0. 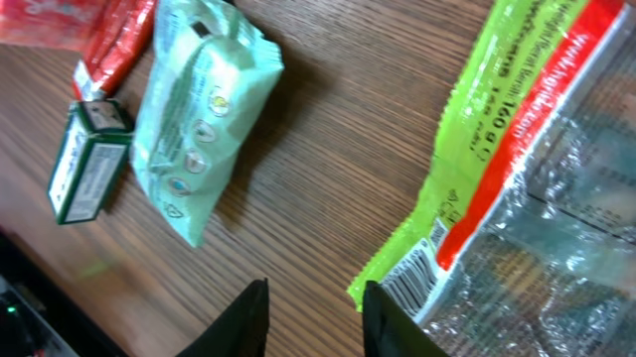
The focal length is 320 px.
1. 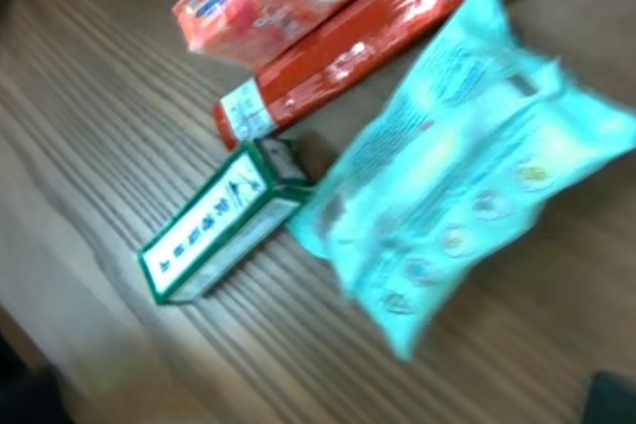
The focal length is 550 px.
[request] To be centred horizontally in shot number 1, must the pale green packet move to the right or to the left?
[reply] left
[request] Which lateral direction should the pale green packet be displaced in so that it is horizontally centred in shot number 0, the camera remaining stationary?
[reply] right
